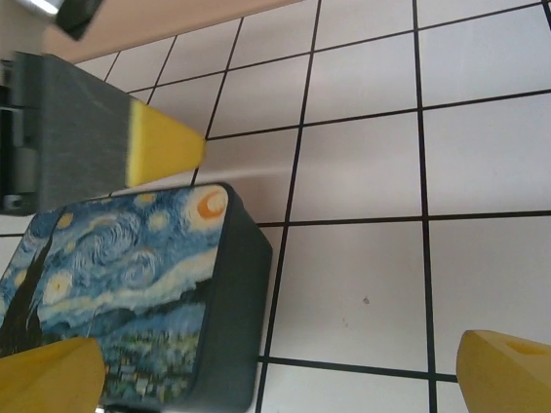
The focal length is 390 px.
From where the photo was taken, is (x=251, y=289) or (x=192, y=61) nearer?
(x=251, y=289)

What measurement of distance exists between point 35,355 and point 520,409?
3.82 inches

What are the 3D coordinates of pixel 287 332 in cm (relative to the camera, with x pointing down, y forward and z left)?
(8.3, 25.2, -0.8)

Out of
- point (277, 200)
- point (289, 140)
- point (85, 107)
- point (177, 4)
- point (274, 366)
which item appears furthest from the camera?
point (177, 4)

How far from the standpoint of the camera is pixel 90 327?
21.1cm

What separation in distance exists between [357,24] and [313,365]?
329 millimetres

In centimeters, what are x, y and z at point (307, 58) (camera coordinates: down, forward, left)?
(-15.0, 39.3, -3.3)

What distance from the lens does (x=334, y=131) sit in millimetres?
330

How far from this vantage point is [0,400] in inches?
2.47

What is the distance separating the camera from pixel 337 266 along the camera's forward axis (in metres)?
0.264

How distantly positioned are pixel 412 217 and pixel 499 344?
0.626ft

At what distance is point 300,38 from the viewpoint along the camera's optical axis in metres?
0.416

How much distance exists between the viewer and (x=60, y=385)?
7.6cm

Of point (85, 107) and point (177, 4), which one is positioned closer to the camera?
point (85, 107)

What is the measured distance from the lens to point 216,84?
428mm

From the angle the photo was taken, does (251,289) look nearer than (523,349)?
No

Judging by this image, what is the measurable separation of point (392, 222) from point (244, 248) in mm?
105

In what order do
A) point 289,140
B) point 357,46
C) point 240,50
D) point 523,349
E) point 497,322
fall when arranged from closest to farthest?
point 523,349
point 497,322
point 289,140
point 357,46
point 240,50

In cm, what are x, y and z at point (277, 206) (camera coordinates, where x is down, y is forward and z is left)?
(0.1, 30.8, -0.1)

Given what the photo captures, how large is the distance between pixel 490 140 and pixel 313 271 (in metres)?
0.155

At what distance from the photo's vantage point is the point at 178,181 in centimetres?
36.6

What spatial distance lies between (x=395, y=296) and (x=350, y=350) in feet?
0.142

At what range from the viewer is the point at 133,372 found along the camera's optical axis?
0.187 metres
